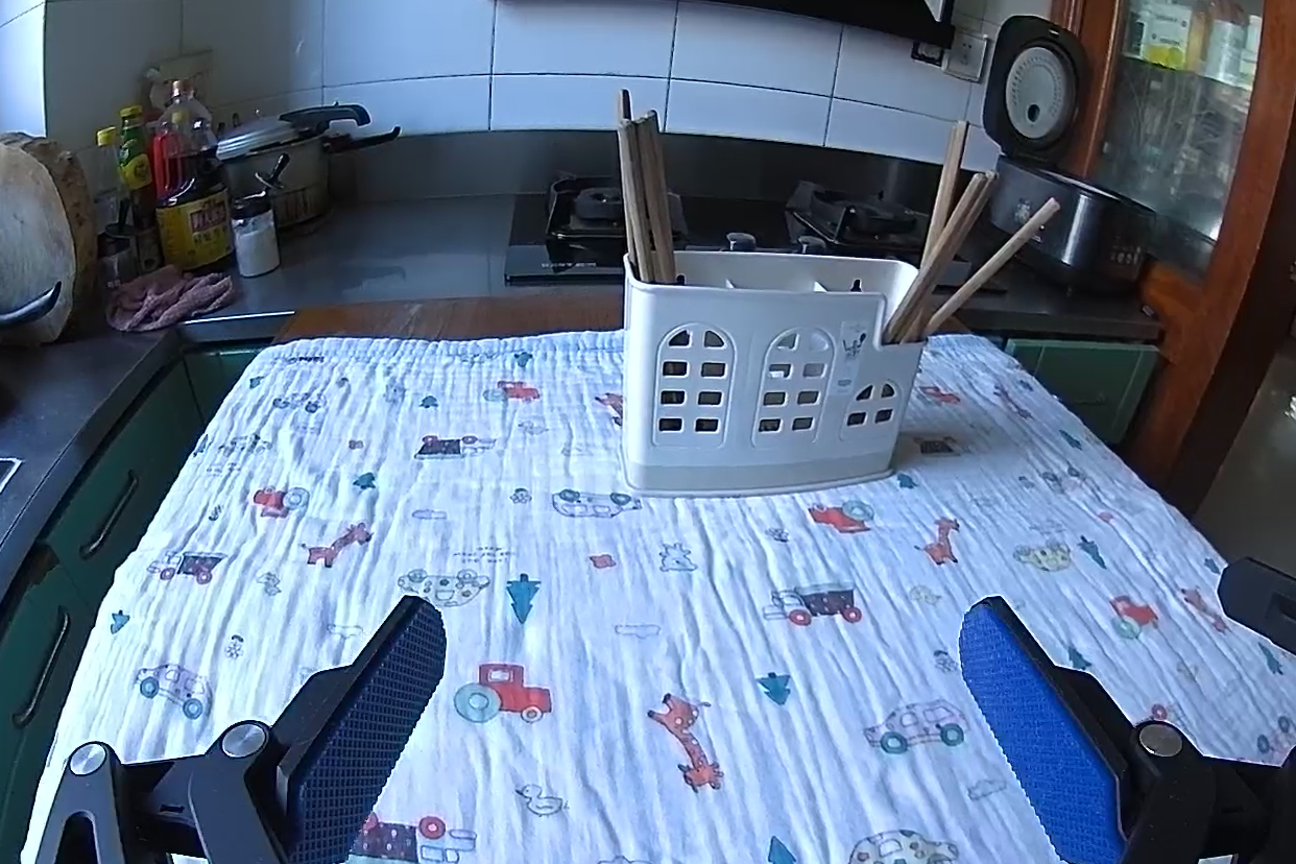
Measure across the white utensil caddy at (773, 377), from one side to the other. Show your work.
Real size ~ 15.8 cm
Edges: (773, 254), (773, 491)
Size in pixels = 491 - 254 = 237 px
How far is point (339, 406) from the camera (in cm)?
46.6
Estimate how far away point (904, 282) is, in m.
0.43
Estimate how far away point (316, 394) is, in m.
0.47
